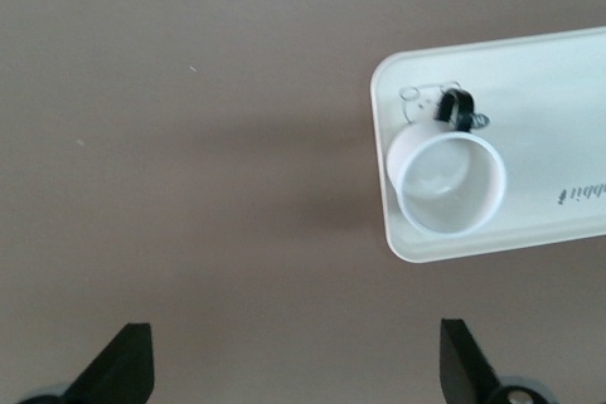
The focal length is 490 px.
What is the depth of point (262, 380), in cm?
54.7
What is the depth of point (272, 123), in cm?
47.9
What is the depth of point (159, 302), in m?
0.516
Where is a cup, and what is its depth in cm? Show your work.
Location: (445, 170)
Endpoints: (421, 122), (473, 229)
Apparent span = sqrt((473 - 421)^2 + (229 - 122)^2) = 119 px
True span ≈ 11.1 cm
Distance = focal length * true span / apparent span = 490 * 11.1 / 119 = 45.7 cm
